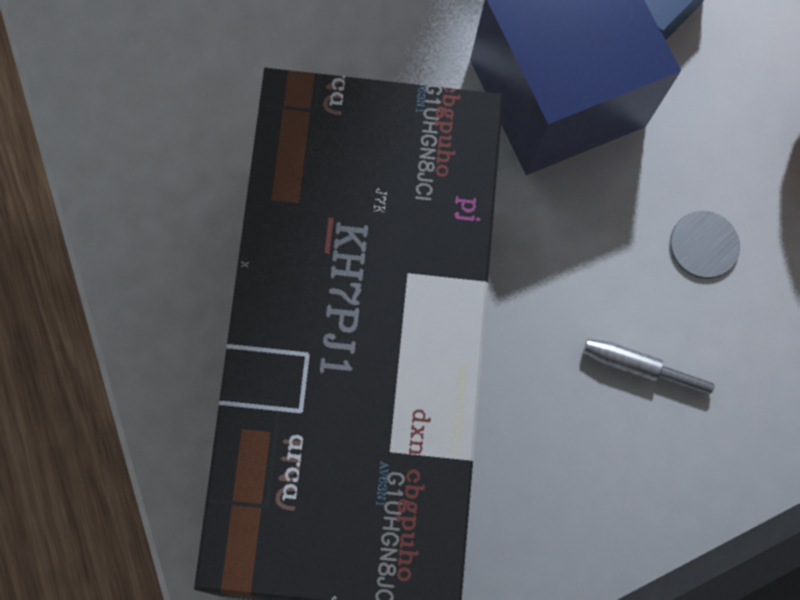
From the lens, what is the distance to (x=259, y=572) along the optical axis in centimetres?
30.7

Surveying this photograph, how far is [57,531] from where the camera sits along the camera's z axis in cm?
128.1

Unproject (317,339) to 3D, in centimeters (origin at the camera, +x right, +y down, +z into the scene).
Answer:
(-2.1, 1.0, 32.1)

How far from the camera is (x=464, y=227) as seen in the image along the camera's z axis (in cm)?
33.1

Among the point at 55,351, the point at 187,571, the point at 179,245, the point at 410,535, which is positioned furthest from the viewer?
the point at 55,351

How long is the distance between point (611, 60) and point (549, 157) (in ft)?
0.135

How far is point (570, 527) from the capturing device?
0.390 metres

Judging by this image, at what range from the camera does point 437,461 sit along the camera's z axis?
1.035 ft

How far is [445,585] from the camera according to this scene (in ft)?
1.011

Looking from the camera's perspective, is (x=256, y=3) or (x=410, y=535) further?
(x=256, y=3)

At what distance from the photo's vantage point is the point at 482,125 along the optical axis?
0.338 meters

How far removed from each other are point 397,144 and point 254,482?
0.313 ft

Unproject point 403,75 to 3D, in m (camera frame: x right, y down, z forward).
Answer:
(0.001, -0.075, 0.424)

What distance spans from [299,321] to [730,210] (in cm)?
16.9

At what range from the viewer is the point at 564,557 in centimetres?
38.8

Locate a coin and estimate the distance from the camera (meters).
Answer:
(704, 244), 0.413 meters

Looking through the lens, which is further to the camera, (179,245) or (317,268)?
(179,245)

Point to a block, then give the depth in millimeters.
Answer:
[571, 72], 379 millimeters
